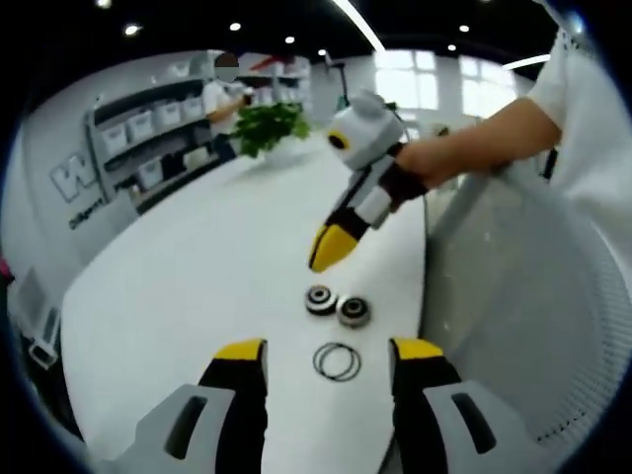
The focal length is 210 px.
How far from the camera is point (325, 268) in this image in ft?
0.677

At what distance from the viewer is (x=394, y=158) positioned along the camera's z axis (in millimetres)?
198

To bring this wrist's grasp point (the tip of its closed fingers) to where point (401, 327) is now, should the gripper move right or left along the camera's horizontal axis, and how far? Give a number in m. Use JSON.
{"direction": "right", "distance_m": 0.091}

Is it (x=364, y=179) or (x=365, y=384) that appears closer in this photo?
(x=365, y=384)

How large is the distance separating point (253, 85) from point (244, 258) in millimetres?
3573

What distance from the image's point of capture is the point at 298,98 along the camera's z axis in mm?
3341

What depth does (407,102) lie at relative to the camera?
353.0 centimetres

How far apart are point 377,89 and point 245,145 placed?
173.98 inches

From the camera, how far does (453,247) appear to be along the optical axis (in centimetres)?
28.8

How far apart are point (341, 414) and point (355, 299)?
0.450ft

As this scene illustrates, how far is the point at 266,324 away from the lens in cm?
25.6

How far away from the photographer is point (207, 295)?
308 mm

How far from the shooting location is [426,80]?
3.048m

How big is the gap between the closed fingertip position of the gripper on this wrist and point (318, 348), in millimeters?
124

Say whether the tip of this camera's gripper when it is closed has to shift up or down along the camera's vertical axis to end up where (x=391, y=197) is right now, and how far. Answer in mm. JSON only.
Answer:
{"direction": "up", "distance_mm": 105}

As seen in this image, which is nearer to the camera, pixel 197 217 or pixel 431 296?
pixel 431 296

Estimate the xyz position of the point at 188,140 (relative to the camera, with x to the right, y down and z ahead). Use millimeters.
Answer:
(-1756, -1342, 2098)

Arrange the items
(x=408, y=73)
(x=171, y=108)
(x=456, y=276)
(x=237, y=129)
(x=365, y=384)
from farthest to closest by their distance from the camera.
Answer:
(x=408, y=73) > (x=171, y=108) > (x=237, y=129) > (x=456, y=276) > (x=365, y=384)

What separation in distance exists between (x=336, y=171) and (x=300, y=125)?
298 mm

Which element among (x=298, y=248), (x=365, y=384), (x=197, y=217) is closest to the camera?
(x=365, y=384)

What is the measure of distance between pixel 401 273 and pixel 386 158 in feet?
0.569

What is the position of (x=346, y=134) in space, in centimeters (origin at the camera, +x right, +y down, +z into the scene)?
(2.4, -11.1, 19.4)

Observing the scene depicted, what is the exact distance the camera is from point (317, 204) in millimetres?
507

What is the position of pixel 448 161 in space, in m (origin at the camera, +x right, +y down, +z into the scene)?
(0.145, -0.094, 0.197)

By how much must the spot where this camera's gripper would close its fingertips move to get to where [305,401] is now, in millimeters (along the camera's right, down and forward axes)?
(-21, 104, 55)

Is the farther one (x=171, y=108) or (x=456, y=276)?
(x=171, y=108)

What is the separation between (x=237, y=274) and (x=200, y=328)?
0.118 meters
